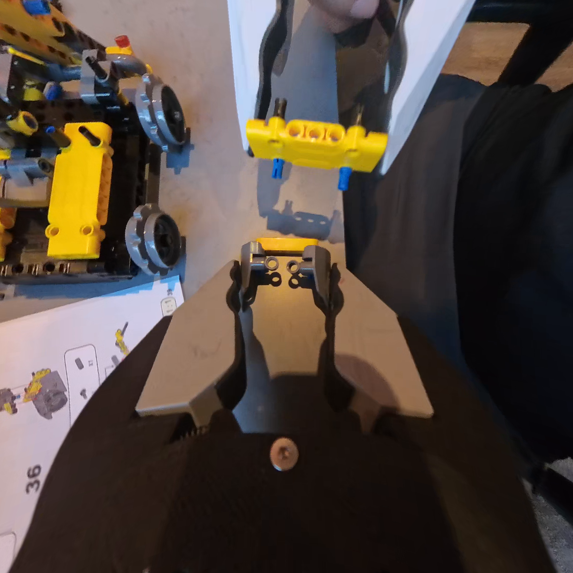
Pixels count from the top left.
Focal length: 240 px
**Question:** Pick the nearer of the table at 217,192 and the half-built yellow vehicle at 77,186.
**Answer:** the half-built yellow vehicle

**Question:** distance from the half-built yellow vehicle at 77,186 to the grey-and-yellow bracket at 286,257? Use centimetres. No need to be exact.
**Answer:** 11cm

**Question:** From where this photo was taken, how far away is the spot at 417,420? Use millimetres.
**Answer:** 60mm

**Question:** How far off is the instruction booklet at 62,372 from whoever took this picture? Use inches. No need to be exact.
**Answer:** 6in

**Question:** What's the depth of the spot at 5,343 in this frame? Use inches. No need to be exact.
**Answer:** 6in

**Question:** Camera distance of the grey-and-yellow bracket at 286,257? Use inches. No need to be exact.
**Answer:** 6in

